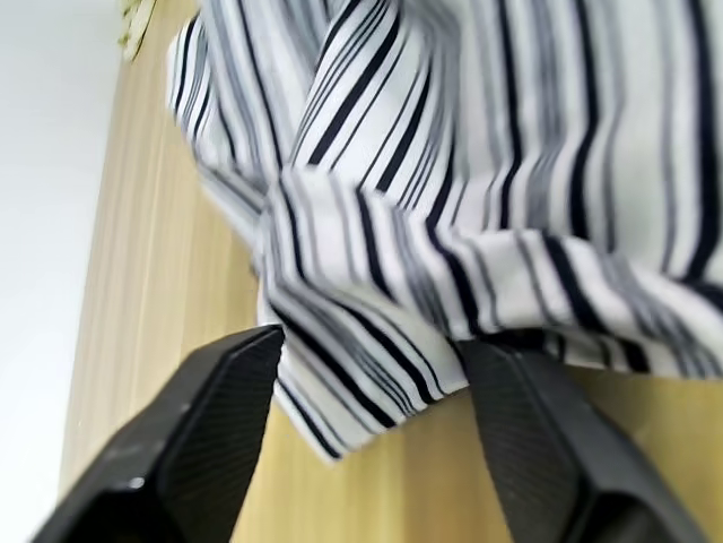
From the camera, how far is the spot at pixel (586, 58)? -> 8.0 cm
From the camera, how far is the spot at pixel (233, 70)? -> 14.0 cm
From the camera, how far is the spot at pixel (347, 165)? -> 10.5 cm
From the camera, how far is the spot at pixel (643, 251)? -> 7.2 cm
